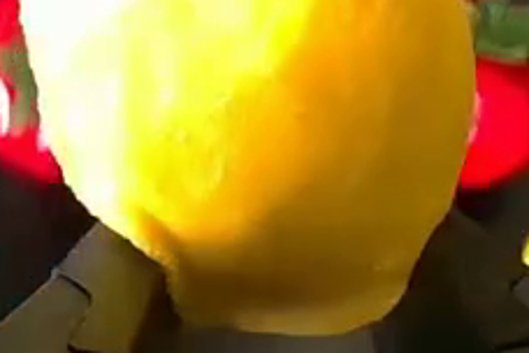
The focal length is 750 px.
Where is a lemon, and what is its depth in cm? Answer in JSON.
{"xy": [247, 45], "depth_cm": 7.3}
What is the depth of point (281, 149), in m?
0.074
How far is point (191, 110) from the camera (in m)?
0.075
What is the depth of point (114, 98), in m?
0.079
